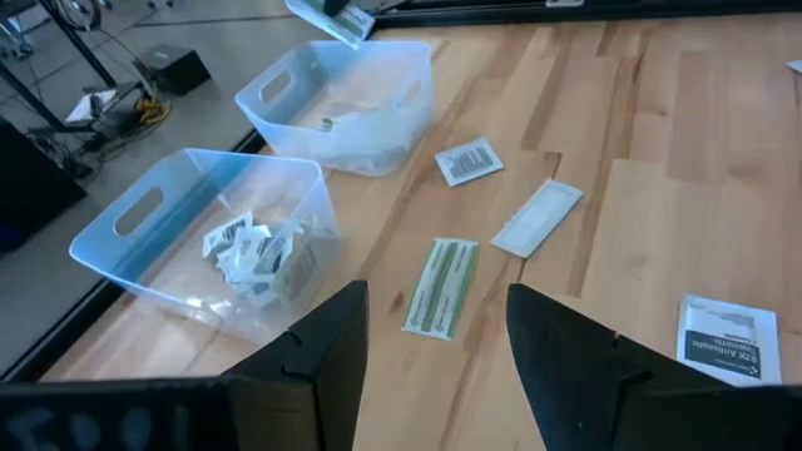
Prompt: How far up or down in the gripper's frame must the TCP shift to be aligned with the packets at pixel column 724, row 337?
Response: down by 0.091 meters

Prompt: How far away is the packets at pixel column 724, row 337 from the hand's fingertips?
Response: roughly 0.234 meters

